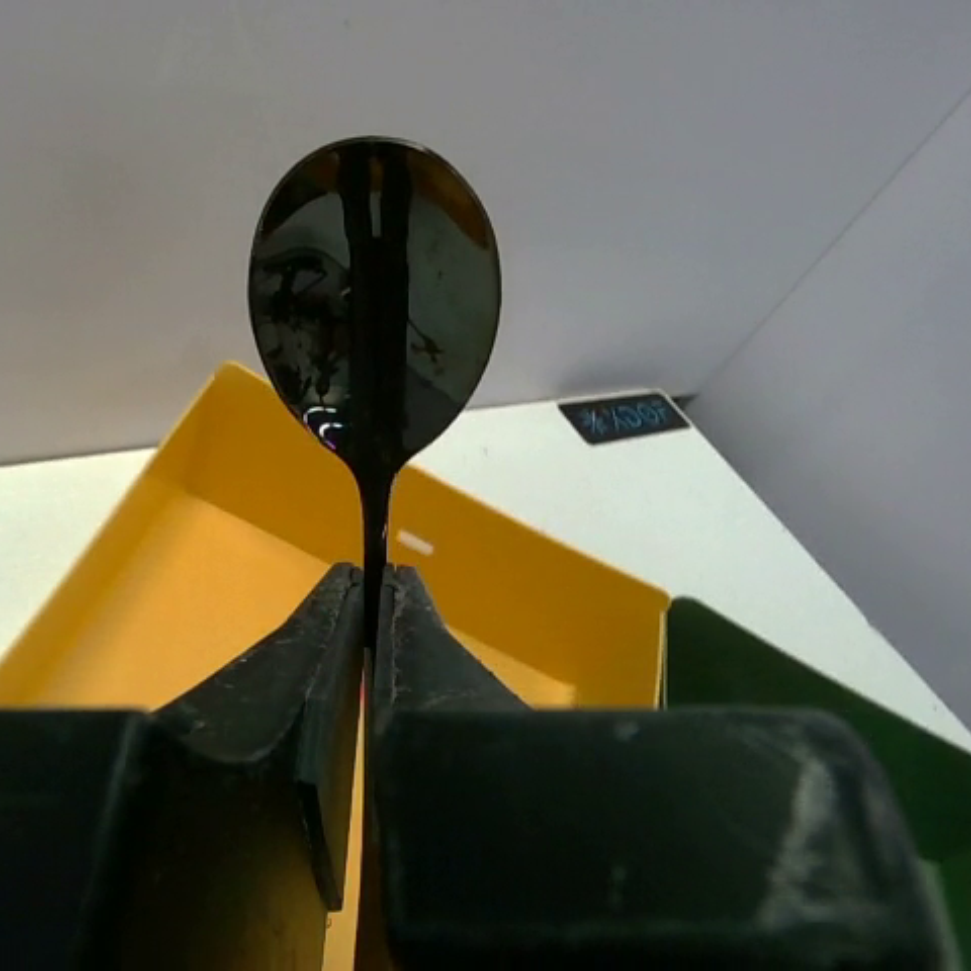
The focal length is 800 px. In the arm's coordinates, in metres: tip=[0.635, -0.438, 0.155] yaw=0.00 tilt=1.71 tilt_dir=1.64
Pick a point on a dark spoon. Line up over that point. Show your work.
Dark spoon: pixel (373, 304)
Where the gripper would land: (373, 582)
Offset right in the picture ≈ -0.020 m
Offset up in the picture ≈ 0.012 m
Picture right, in the arm's axes = (cos(yaw), sin(yaw)) = (cos(0.00), sin(0.00)) = (1.000, 0.000)
Picture up, in the arm's axes = (-sin(yaw), cos(yaw)) = (0.000, 1.000)
Move = offset right * picture right + offset up * picture up = -0.020 * (1.000, 0.000) + 0.012 * (0.000, 1.000) = (-0.020, 0.012) m
Target = tip + move = (0.635, -0.438) + (-0.020, 0.012) = (0.615, -0.426) m
Distance to move = sqrt((-0.020)^2 + 0.012^2) = 0.023 m
Already lined up (within 0.02 m)? 0.023 >= 0.02, so no
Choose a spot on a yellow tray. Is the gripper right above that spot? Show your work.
Yellow tray: pixel (197, 587)
Where the gripper would land: (373, 582)
Offset right in the picture ≈ -0.021 m
Offset up in the picture ≈ 0.089 m
Picture right, in the arm's axes = (cos(yaw), sin(yaw)) = (cos(0.00), sin(0.00)) = (1.000, 0.000)
Picture up, in the arm's axes = (-sin(yaw), cos(yaw)) = (0.000, 1.000)
Move = offset right * picture right + offset up * picture up = -0.021 * (1.000, 0.000) + 0.089 * (0.000, 1.000) = (-0.021, 0.089) m
Target = tip + move = (0.635, -0.438) + (-0.021, 0.089) = (0.614, -0.349) m
Distance to move = sqrt((-0.021)^2 + 0.089^2) = 0.091 m
Lined up (within 0.02 m)? 0.091 >= 0.02, so no
